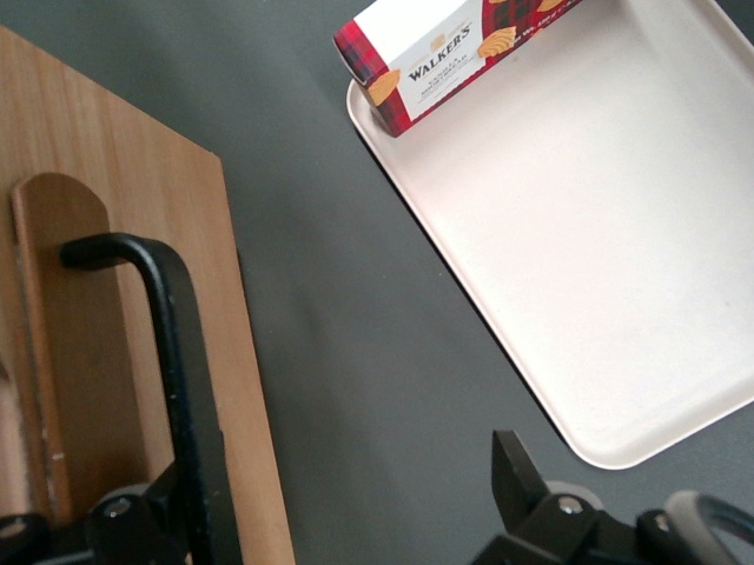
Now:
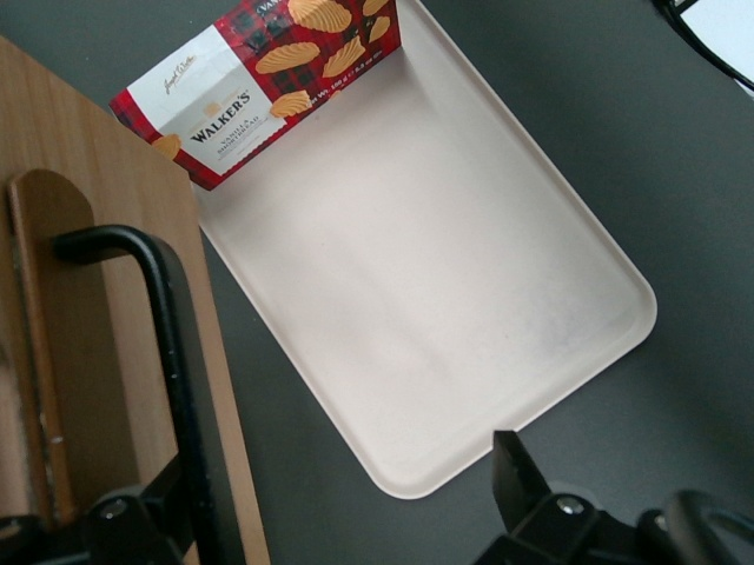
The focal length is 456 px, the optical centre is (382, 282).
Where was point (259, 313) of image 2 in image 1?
[447, 268]
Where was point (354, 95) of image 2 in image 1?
[556, 35]
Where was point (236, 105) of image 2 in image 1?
[456, 39]
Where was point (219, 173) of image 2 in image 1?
[411, 118]
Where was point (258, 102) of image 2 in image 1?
[473, 38]
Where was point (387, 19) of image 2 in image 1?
out of view
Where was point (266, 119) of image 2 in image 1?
[471, 58]
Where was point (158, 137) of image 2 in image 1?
[384, 72]
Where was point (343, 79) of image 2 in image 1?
[552, 15]
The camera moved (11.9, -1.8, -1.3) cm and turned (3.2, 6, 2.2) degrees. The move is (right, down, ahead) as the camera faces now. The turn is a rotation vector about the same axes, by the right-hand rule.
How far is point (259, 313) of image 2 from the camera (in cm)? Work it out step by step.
Match in image 1: (447, 268)
Lens distortion: small
Without the rotation = (447, 268) rotated by (-3.2, -6, -2.2) degrees = (399, 292)
Shift in x = 399 − 259 = 140 px
Pixels from centre = 399 − 382 = 17 px
Depth = (focal length × move right − pixels from centre × move ahead) ÷ shift = (456 × 11.9 − 17 × (-1.3)) ÷ 140 = (5426.4 − (-22.1)) ÷ 140 = 5448.5 ÷ 140 = 38.9 cm
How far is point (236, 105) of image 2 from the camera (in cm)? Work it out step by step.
Match in image 1: (456, 39)
Lens distortion: small
Without the rotation = (456, 39) rotated by (-3.2, -6, -2.2) degrees = (398, 71)
Shift in x = 398 − 236 = 162 px
Pixels from centre = 398 − 382 = 16 px
Depth = (focal length × move right − pixels from centre × move ahead) ÷ shift = (456 × 11.9 − 16 × (-1.3)) ÷ 162 = (5426.4 − (-20.8)) ÷ 162 = 5447.2 ÷ 162 = 33.6 cm
